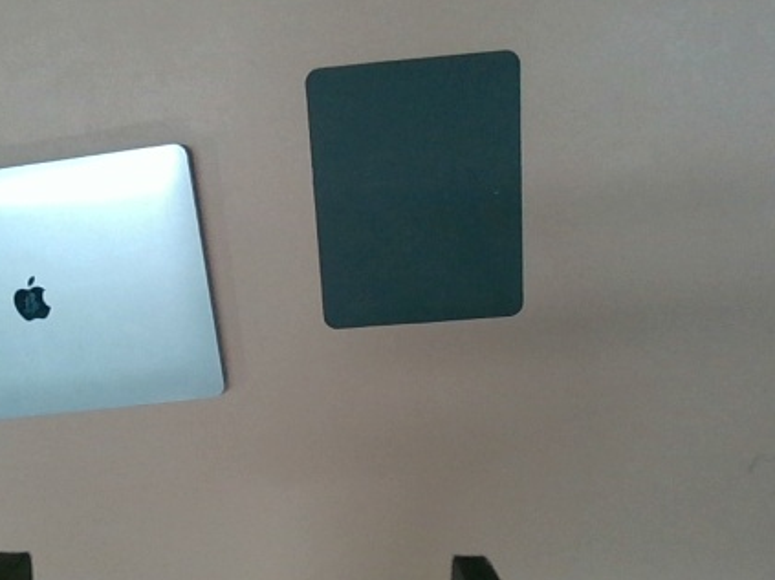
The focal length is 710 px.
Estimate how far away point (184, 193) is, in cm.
56.8
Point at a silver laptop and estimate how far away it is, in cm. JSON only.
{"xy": [37, 288], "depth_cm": 59.4}
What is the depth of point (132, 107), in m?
0.56
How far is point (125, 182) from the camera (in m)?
0.57
